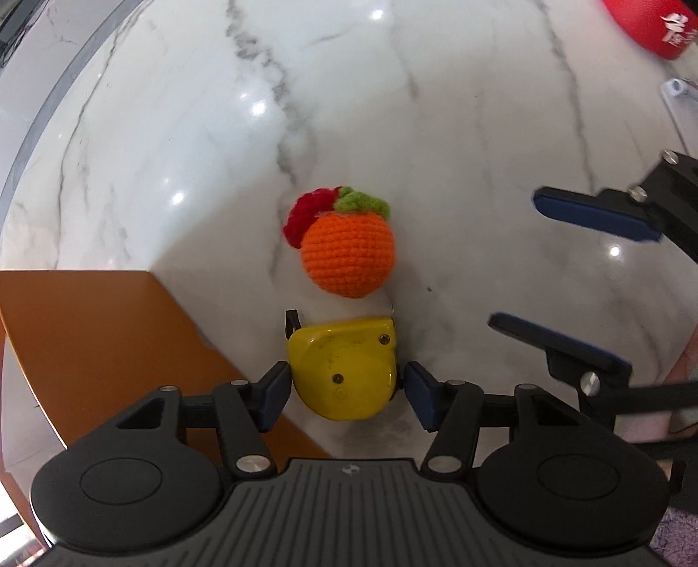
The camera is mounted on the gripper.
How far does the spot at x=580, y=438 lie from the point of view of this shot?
5.8 cm

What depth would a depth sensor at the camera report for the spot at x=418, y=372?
13.3 cm

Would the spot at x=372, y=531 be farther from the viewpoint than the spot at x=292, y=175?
no

